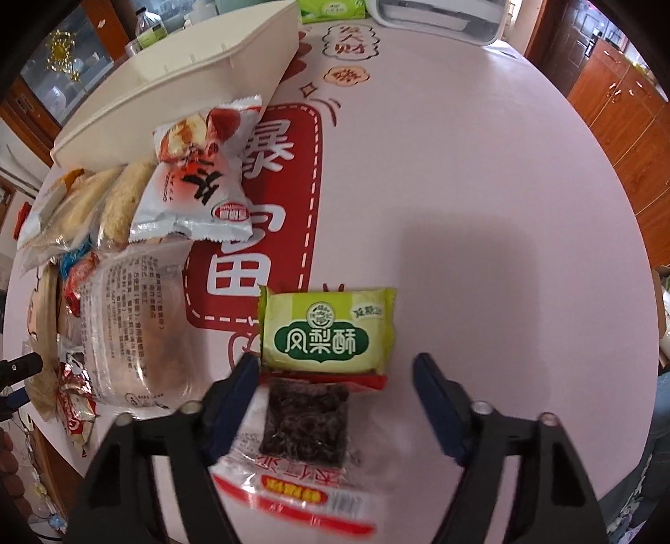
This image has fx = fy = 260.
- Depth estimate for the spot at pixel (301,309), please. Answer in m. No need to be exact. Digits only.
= 0.12
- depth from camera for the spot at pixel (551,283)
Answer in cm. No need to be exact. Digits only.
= 14
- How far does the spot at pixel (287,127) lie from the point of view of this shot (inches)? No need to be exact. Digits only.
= 7
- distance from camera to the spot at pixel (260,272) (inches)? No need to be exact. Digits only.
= 6
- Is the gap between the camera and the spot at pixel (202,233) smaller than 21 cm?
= Yes
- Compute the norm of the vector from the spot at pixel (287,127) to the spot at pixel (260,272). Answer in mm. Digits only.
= 132
